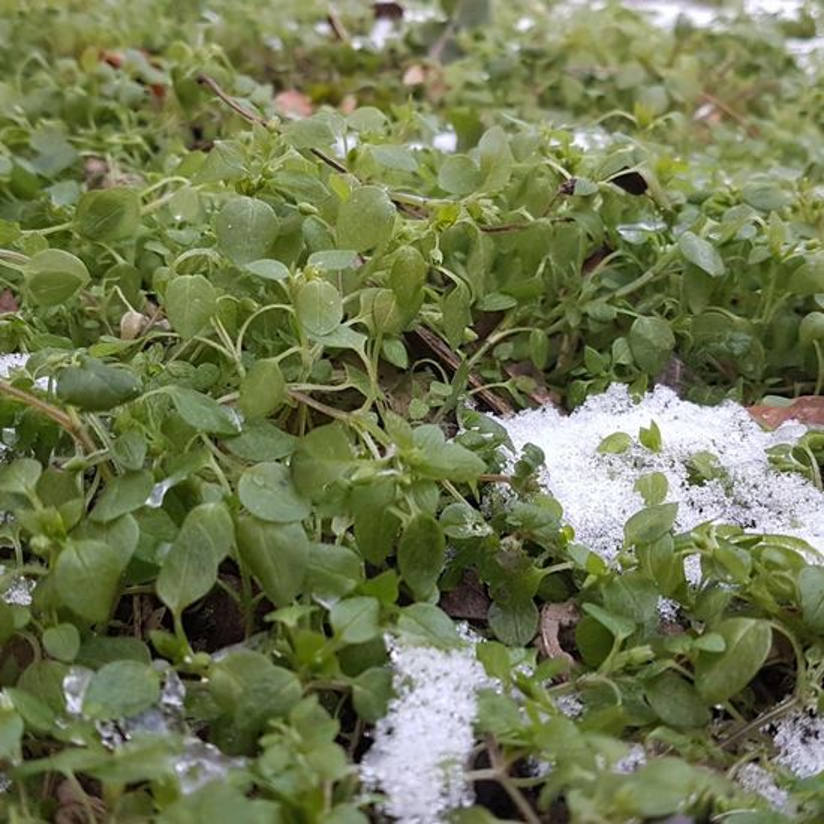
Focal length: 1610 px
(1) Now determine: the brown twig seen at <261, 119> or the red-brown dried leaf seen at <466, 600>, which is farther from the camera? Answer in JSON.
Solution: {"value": "brown twig"}
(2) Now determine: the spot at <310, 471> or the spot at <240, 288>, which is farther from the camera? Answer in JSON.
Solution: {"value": "spot at <240, 288>"}
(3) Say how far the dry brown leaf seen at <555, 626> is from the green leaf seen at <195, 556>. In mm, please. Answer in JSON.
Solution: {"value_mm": 62}
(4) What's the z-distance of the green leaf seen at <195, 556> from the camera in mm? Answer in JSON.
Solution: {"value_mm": 233}
